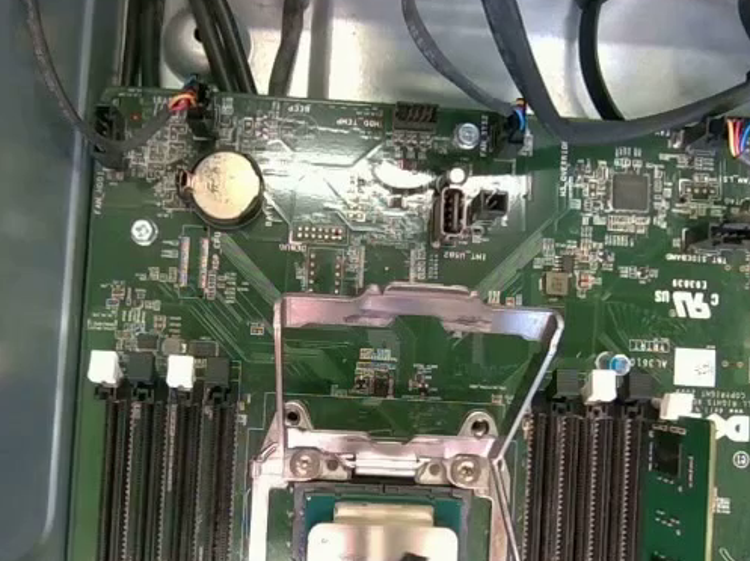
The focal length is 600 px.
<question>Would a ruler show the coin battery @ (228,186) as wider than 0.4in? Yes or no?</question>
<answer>Yes.</answer>
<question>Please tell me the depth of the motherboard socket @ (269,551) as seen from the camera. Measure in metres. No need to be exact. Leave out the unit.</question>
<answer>0.17</answer>
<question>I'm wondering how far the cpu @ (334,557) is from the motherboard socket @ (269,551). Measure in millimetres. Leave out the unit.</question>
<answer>20</answer>
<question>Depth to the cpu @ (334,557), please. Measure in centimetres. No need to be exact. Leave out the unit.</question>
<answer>17</answer>
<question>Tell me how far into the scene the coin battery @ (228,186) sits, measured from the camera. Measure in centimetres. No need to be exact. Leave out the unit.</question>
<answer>17</answer>
